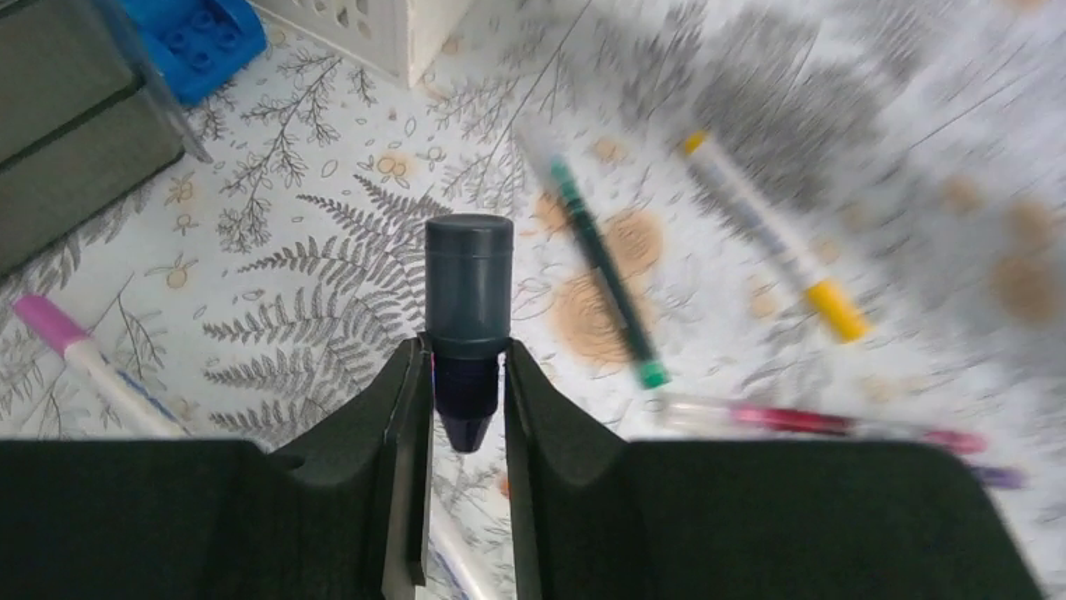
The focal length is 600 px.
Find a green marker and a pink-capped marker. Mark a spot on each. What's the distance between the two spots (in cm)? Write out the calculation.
Green marker: pixel (536, 141), depth ≈ 30.2 cm
Pink-capped marker: pixel (38, 312), depth ≈ 24.0 cm
Gap in the image plane ≈ 22.3 cm
Depth gap = 30.2 - 24.0 = 6.2 cm
Straight-line distance = √(gap in the image plane² + depth gap²) = √(22.3² + 6.2²) = 23.1 cm
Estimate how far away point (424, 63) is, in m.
0.305
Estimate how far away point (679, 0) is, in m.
0.346
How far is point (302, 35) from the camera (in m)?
0.308
